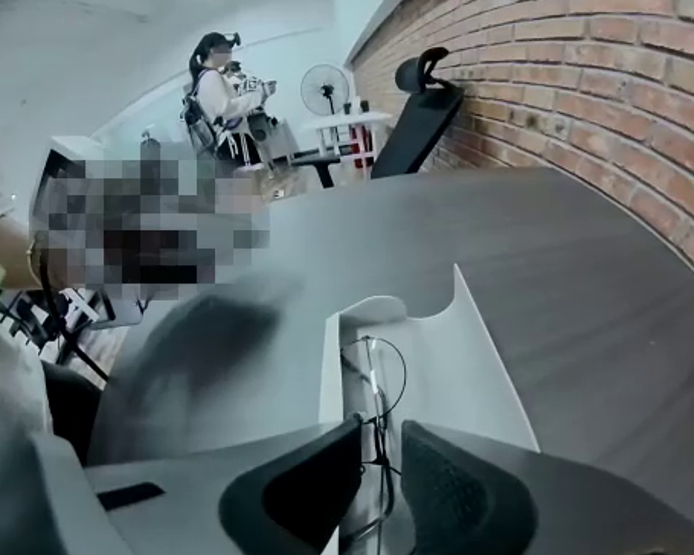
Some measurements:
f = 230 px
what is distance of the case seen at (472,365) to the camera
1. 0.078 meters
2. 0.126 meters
2.
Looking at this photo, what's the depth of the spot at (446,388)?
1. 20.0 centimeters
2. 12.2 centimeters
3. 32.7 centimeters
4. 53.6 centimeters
2.
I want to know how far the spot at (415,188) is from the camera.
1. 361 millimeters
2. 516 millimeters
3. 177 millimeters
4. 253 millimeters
1.
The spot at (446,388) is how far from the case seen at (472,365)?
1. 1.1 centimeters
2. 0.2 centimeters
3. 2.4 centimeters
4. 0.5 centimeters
3.
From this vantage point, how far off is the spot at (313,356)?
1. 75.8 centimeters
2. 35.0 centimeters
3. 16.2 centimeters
3.
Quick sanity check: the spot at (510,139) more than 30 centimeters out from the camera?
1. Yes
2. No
1.
